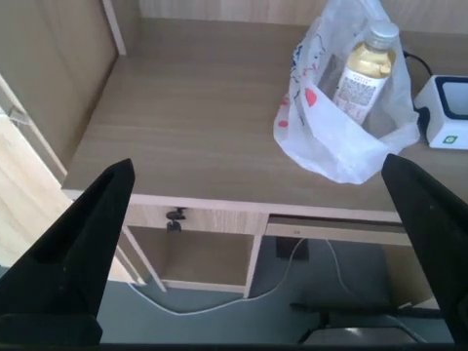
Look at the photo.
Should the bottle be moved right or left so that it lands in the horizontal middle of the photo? left
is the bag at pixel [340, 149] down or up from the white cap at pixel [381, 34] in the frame down
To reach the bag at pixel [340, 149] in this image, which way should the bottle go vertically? down
